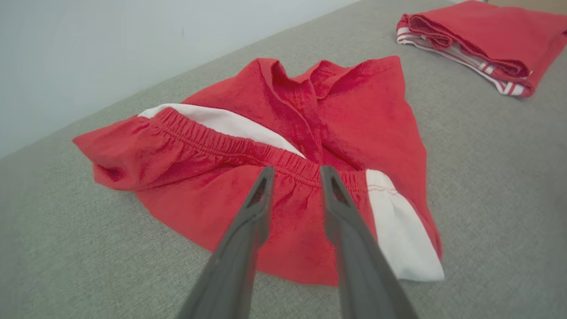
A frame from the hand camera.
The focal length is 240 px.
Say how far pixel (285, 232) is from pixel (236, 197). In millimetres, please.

45 mm

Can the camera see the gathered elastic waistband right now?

yes

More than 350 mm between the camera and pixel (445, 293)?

no

